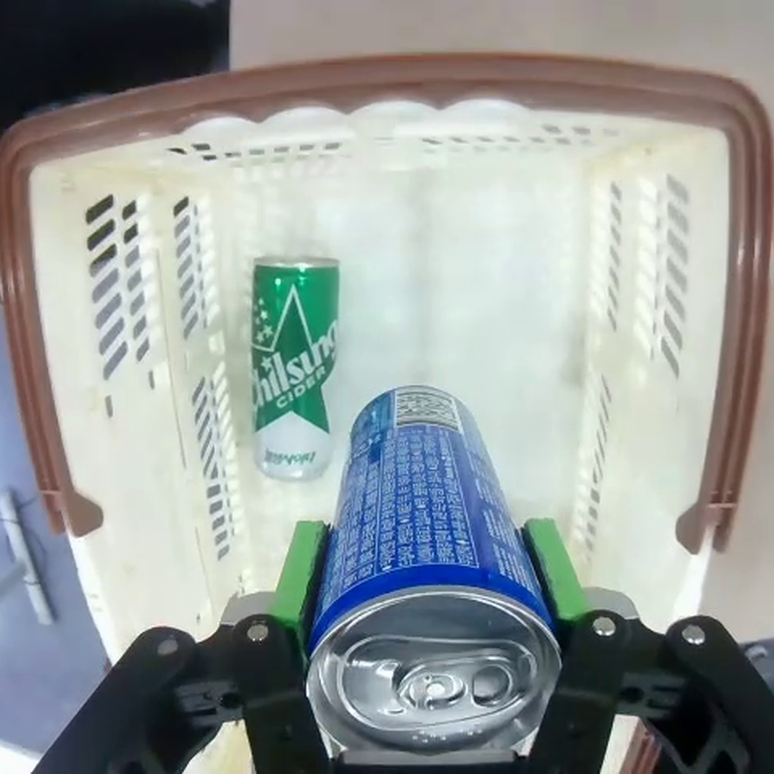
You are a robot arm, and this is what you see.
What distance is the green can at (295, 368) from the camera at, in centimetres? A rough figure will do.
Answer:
about 33 centimetres
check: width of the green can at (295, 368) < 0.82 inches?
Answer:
no
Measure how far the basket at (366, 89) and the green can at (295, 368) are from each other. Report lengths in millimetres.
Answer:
about 206 millimetres
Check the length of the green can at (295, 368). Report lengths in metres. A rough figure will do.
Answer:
about 0.13 metres
